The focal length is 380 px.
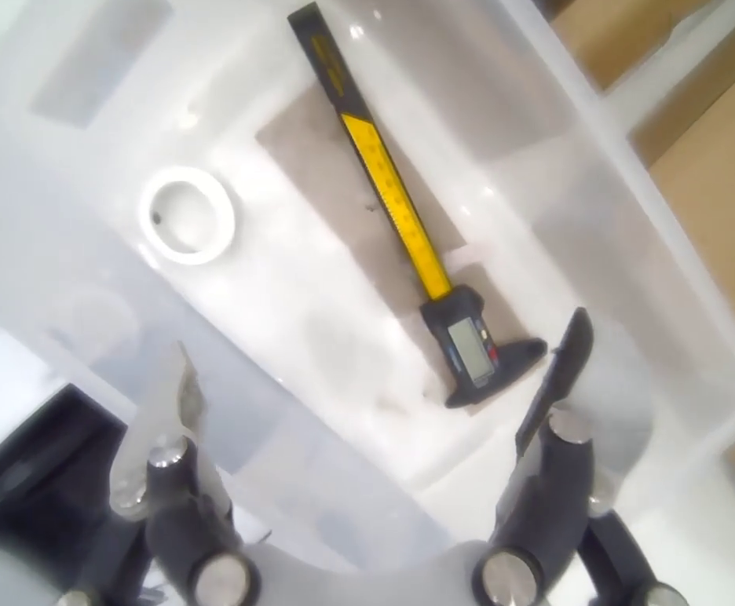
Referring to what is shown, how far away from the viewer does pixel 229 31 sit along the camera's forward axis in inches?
7.75

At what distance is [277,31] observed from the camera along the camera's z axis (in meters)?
0.20

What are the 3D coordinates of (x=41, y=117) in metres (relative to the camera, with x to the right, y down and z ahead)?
(-0.118, -0.067, 0.135)

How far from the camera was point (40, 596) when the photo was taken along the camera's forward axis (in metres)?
0.30

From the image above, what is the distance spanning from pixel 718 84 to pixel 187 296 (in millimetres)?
292

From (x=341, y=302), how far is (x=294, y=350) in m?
0.04

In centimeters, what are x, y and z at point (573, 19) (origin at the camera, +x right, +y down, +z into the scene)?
(11.2, -15.5, 20.4)

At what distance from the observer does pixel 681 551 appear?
0.968ft

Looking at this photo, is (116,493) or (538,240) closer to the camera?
(116,493)

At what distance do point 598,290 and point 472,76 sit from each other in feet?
0.43

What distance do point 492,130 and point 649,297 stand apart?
0.352ft

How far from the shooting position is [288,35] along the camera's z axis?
0.20 metres

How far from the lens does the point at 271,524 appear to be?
5.93 inches

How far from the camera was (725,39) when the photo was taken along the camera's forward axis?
8.15 inches

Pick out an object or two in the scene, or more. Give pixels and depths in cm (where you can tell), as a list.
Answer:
- caliper (397,203): 21.0 cm
- white ring (223,221)

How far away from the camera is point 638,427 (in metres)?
0.08

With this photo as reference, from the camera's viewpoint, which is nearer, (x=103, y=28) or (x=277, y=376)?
(x=103, y=28)
